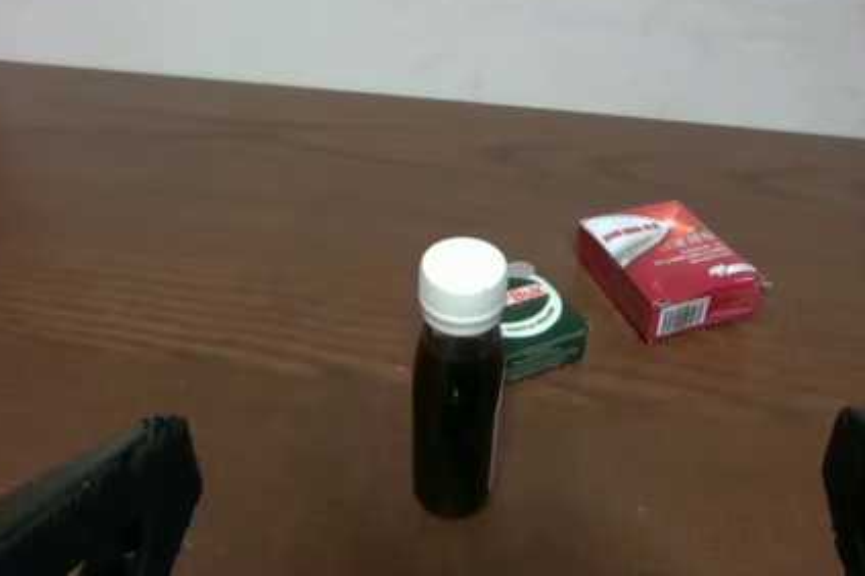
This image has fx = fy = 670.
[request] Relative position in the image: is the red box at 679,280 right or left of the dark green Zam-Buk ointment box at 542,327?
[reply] right
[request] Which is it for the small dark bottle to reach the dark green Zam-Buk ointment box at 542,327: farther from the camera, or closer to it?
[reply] farther
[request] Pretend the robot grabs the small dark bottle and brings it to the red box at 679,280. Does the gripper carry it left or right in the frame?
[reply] right
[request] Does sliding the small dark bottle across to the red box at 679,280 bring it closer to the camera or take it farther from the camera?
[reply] farther
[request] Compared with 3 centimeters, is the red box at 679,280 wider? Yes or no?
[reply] yes
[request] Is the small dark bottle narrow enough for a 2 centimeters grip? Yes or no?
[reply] no
